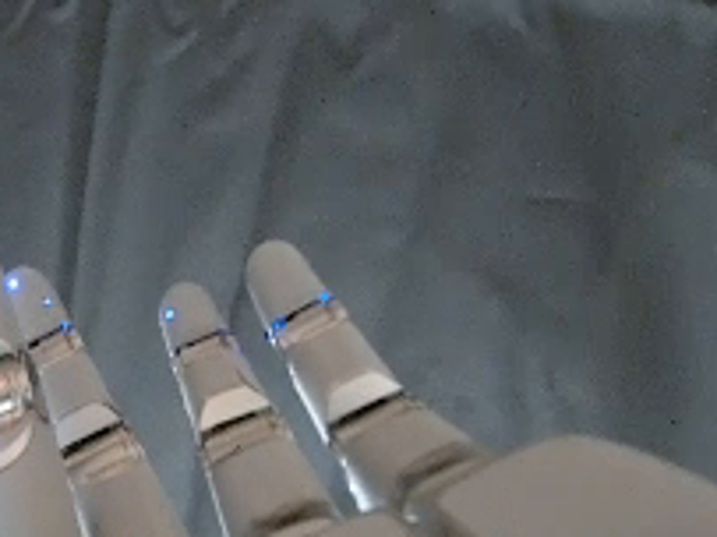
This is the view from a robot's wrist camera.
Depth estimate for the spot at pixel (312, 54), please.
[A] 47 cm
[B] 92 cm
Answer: [A] 47 cm
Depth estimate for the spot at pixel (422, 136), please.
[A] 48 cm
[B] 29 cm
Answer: [A] 48 cm
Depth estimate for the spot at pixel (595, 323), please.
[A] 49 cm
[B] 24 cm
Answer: [A] 49 cm
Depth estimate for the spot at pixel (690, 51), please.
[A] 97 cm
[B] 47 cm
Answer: [B] 47 cm
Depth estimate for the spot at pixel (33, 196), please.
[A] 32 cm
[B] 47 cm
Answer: [B] 47 cm
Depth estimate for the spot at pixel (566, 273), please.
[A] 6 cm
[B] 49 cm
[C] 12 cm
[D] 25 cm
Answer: [B] 49 cm
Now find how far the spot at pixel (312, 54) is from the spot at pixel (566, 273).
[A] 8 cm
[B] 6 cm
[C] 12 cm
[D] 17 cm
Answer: [D] 17 cm
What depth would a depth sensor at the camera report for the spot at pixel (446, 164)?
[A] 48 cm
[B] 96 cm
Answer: [A] 48 cm
